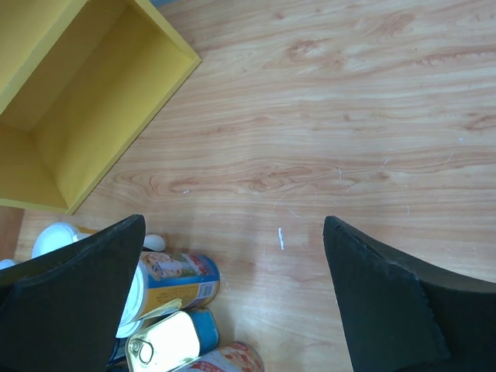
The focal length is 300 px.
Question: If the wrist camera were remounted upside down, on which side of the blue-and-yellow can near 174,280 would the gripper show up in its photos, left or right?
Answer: left

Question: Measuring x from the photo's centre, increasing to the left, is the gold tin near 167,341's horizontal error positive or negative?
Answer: positive

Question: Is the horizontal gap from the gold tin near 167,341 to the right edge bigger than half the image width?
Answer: yes

